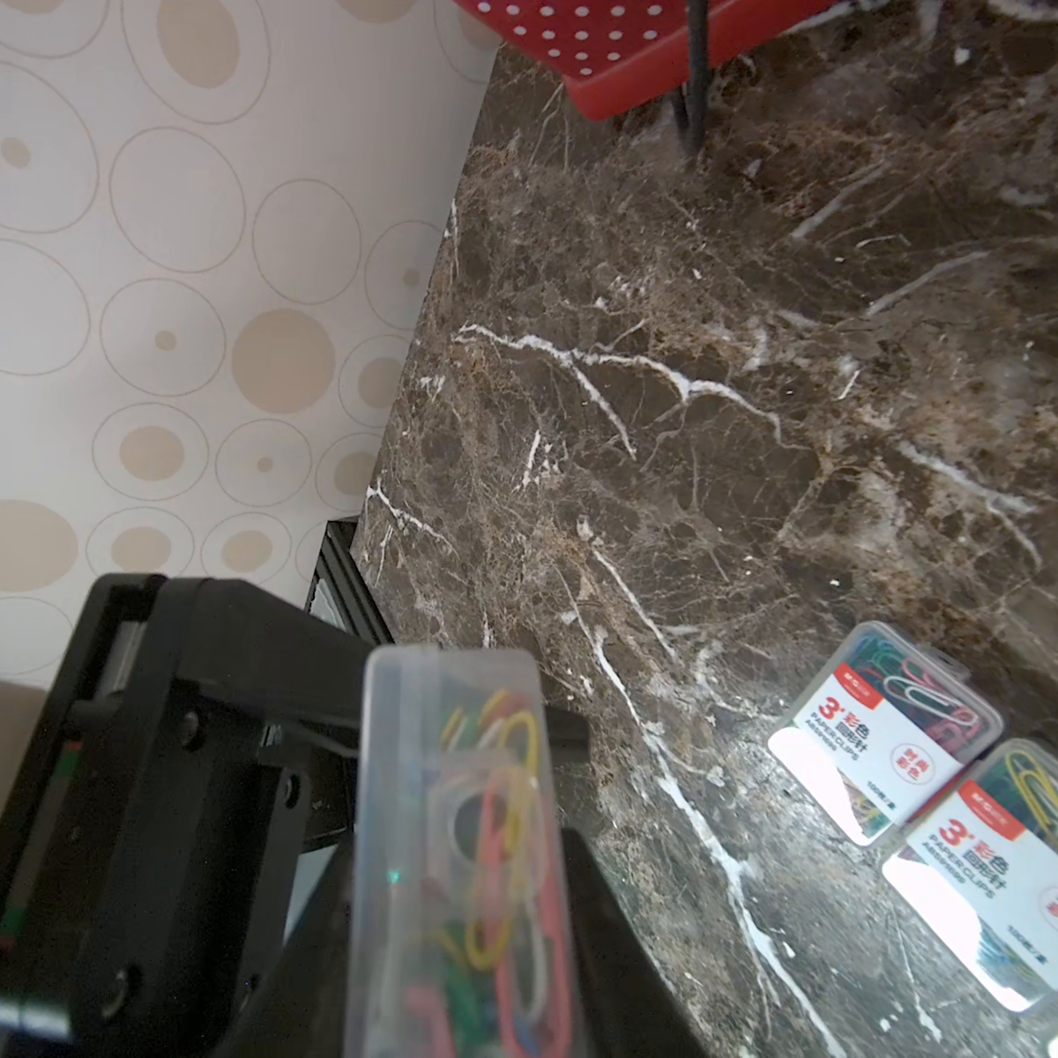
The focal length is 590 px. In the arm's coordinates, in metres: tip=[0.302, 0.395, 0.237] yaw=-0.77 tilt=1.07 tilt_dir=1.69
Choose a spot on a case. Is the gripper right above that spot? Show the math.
Case: pixel (461, 870)
Where the gripper would land: (929, 724)
Error right in the picture ≈ 0.022 m (measured in the arm's xy plane; from this camera angle, the point appears left of the landing spot)
Error up in the picture ≈ 0.010 m (measured in the arm's xy plane; from this camera angle, the point appears below the landing spot)
Picture right, in the arm's axes = (cos(yaw), sin(yaw)) = (cos(-0.77), sin(-0.77)) = (0.718, -0.696)
Picture up, in the arm's axes = (-sin(yaw), cos(yaw)) = (0.696, 0.718)
Move = error right × picture right + error up × picture up = 0.022 × (0.718, -0.696) + 0.010 × (0.696, 0.718) = (0.023, -0.008) m
Target = tip + move = (0.302, 0.395) + (0.023, -0.008) = (0.325, 0.387) m
Length of the move = √(0.023² + (-0.008)²) = 0.024 m
Lined up (within 0.02 m)? 0.024 ≥ 0.02, so no
